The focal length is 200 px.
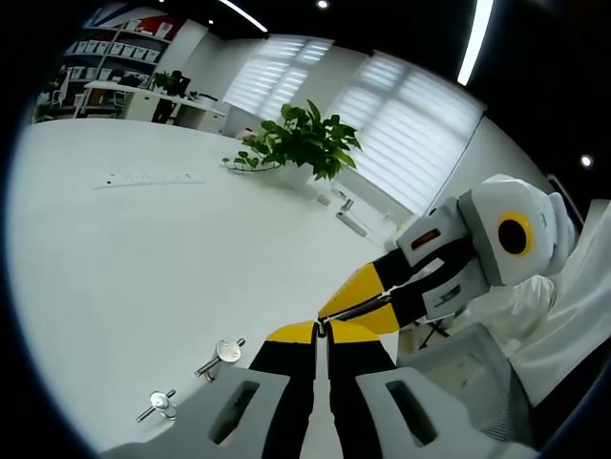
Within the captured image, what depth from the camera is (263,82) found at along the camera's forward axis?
104.31 inches

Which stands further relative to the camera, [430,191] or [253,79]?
[253,79]

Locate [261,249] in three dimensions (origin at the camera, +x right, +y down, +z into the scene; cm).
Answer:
(-10.6, 2.9, 36.2)

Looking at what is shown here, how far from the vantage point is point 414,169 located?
6.722ft

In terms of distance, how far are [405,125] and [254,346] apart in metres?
2.534

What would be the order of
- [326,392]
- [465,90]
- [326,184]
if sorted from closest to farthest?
[326,392] < [326,184] < [465,90]

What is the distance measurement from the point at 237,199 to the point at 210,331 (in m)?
0.360

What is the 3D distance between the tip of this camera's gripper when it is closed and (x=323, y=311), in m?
0.013

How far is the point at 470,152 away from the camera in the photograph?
5.734 ft

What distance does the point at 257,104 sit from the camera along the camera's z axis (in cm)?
272.2

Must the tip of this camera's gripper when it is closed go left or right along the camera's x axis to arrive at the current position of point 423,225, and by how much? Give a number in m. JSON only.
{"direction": "right", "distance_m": 0.070}

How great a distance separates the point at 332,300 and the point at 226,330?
0.478ft

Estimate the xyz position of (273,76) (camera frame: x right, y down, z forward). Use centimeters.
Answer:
(-75.2, -261.4, 256.6)

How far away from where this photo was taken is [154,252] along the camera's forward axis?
204 mm

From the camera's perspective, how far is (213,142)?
2.556 ft

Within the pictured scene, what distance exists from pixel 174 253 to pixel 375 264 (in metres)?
0.256

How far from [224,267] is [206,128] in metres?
2.982

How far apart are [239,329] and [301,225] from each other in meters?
0.381

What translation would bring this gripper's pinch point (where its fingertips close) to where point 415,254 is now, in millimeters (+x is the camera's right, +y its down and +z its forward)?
(62, -44, 10)

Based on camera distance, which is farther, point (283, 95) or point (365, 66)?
point (283, 95)

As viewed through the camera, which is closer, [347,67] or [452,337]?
[452,337]

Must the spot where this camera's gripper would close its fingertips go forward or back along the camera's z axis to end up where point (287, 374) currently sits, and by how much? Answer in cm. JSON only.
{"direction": "back", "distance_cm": 5.3}

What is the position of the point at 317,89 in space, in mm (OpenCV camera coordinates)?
(-18, -2012, 2323)

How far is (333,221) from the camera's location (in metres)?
0.768

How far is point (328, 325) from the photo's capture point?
0.106 metres

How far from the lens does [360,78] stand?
6.843ft

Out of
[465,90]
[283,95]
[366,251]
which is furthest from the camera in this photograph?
[283,95]
